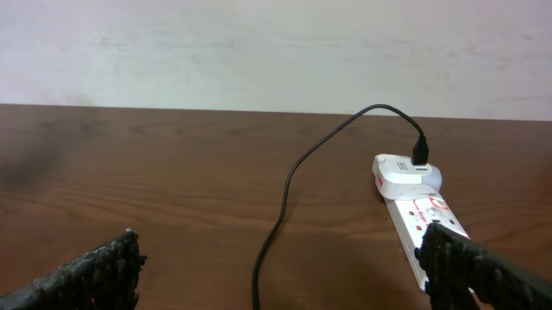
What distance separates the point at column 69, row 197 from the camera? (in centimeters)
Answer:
~37cm
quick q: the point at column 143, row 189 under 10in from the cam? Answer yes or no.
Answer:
No
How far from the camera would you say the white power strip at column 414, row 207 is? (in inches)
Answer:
~12in
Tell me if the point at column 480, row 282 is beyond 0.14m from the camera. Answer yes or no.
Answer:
No
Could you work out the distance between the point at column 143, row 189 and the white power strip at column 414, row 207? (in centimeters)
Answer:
~35cm
